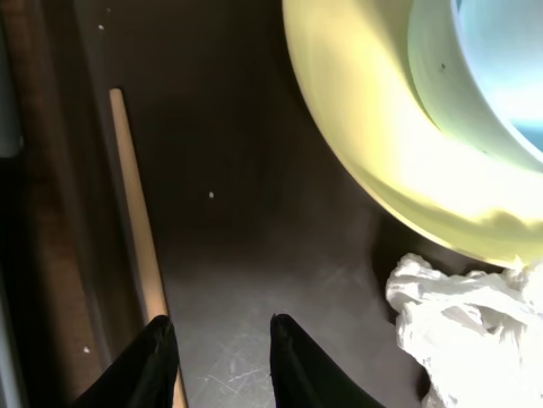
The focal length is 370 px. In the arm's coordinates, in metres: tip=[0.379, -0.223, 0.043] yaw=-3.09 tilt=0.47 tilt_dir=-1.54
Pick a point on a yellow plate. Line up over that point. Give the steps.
Yellow plate: at (494, 210)
Going straight down, the gripper lands at: (214, 294)
Gap right in the image ≈ 0.101 m
Gap up in the image ≈ 0.033 m
Image right, in the arm's axes = (cos(yaw), sin(yaw)) = (cos(-3.09), sin(-3.09)) = (-0.999, -0.052)
Image up, in the arm's axes = (-sin(yaw), cos(yaw)) = (0.052, -0.999)
Move = gap right * image right + gap up * image up = 0.101 * (-0.999, -0.052) + 0.033 * (0.052, -0.999) = (-0.099, -0.038) m
Goal = tip + move = (0.379, -0.223) + (-0.099, -0.038) = (0.280, -0.261) m
Distance to move = sqrt((-0.099)^2 + (-0.038)^2) = 0.106 m
Lined up before the move (within 0.02 m)? 0.106 >= 0.02, so no
